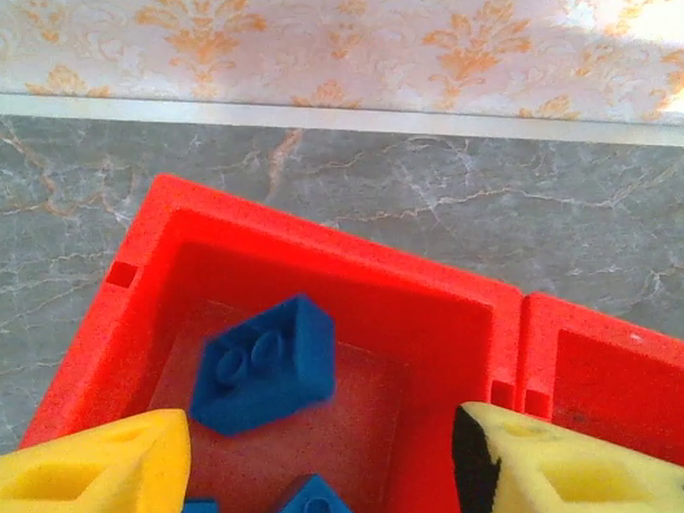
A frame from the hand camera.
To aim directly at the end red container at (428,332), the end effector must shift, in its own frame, down.
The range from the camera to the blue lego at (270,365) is 16.5 cm.
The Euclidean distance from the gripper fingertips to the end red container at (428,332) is 9.3 cm.
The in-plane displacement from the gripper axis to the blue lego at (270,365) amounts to 1.5 cm left and 3.6 cm down.
